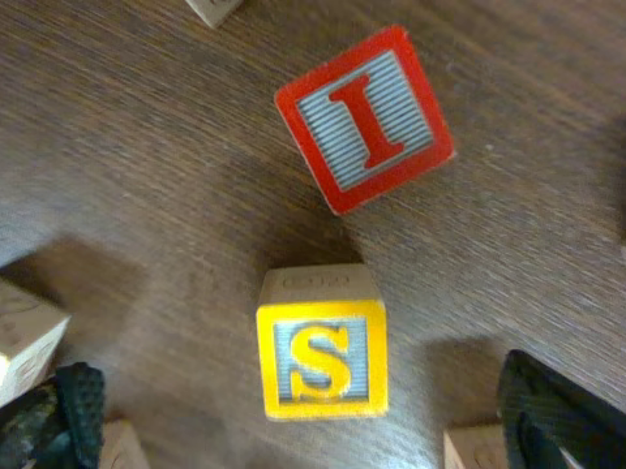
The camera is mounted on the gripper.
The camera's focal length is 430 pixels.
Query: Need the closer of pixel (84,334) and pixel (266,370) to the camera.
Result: pixel (266,370)
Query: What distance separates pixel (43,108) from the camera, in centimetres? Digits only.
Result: 12.0
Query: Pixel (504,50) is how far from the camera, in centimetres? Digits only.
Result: 12.0
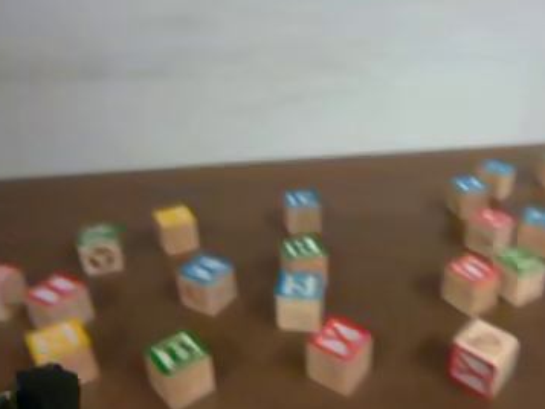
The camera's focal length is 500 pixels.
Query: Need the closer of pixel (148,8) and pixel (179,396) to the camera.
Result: pixel (179,396)
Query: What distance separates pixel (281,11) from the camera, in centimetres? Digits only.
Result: 54.7
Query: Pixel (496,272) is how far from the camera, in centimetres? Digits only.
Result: 35.1
